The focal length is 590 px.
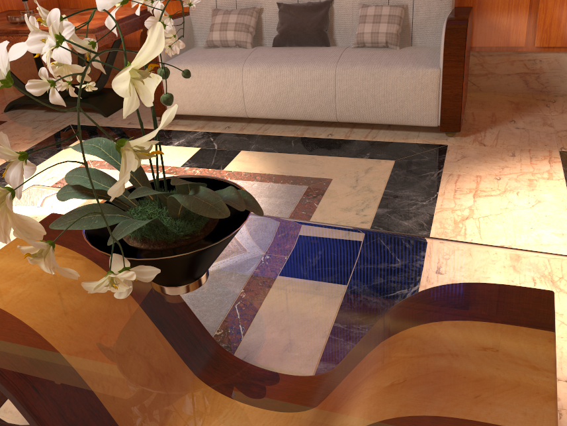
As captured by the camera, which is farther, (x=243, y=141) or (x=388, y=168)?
(x=243, y=141)

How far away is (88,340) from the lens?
1.08m

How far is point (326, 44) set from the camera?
3.27m

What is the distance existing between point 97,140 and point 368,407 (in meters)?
0.73

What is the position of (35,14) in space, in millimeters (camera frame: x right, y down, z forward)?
(-1542, -1228, 3535)

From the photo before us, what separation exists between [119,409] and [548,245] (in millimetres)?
1698

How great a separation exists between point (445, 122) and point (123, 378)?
2.37 m

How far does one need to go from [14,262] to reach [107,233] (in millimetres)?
312

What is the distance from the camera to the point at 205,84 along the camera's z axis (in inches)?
130

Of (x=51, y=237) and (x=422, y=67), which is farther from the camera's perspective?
(x=422, y=67)

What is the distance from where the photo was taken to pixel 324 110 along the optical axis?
10.3ft

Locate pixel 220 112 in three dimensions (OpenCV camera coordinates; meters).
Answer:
(-0.37, -0.58, 3.37)

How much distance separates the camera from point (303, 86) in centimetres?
311

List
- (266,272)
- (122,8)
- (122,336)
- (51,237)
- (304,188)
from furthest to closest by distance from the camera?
(122,8)
(304,188)
(51,237)
(266,272)
(122,336)

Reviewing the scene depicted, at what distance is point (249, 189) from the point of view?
2675 millimetres

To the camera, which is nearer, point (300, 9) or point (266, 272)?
point (266, 272)

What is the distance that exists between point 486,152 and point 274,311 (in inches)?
80.3

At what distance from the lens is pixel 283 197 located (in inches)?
101

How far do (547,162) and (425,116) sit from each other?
24.4 inches

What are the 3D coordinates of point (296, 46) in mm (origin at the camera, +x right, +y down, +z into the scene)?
(77, -960, 3346)

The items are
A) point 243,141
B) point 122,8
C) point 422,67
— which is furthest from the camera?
point 122,8

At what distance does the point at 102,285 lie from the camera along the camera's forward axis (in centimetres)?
78

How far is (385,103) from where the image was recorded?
3.01 m
